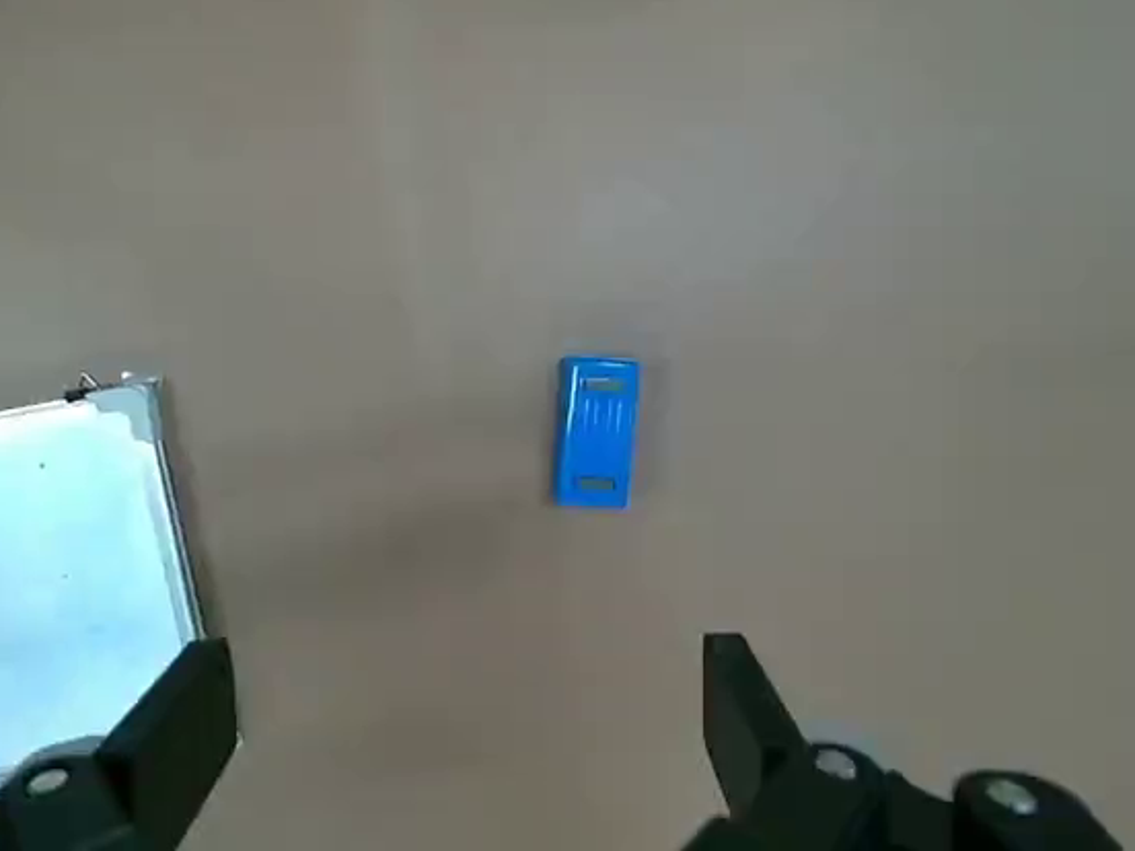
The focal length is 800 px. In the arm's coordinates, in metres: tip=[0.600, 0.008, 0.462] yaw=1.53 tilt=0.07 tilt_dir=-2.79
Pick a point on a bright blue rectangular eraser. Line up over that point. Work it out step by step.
Bright blue rectangular eraser: at (601, 387)
Where the gripper would land: (526, 404)
Error right in the picture ≈ 0.054 m
Error up in the picture ≈ 0.016 m
Picture right, in the arm's axes = (cos(yaw), sin(yaw)) = (cos(1.53), sin(1.53)) = (0.041, 0.999)
Picture up, in the arm's axes = (-sin(yaw), cos(yaw)) = (-0.999, 0.041)
Move = error right * picture right + error up * picture up = 0.054 * (0.041, 0.999) + 0.016 * (-0.999, 0.041) = (-0.014, 0.055) m
Target = tip + move = (0.600, 0.008) + (-0.014, 0.055) = (0.586, 0.063) m
Length of the move = sqrt((-0.014)^2 + 0.055^2) = 0.057 m
Lined up already (within 0.02 m)? 0.057 >= 0.02, so no
